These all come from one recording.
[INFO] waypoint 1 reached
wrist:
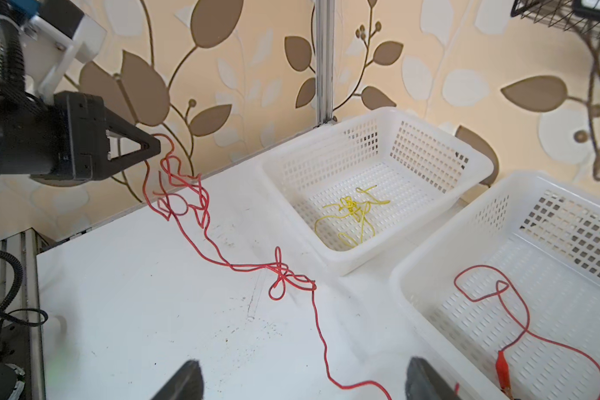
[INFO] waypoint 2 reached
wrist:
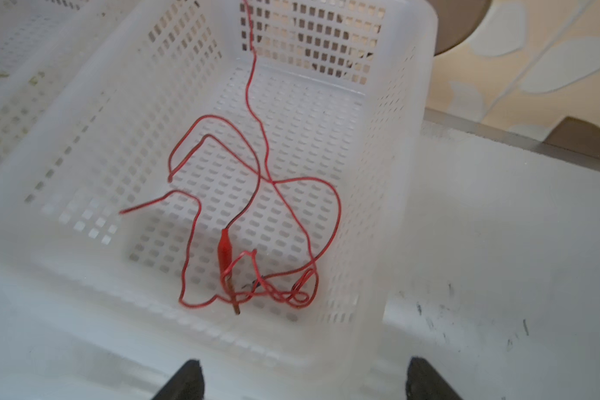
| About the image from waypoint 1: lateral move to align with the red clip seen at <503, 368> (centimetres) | 24.8 right |
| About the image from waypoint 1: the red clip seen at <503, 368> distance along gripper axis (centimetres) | 17.5 |
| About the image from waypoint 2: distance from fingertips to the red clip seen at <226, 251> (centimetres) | 19.5 |
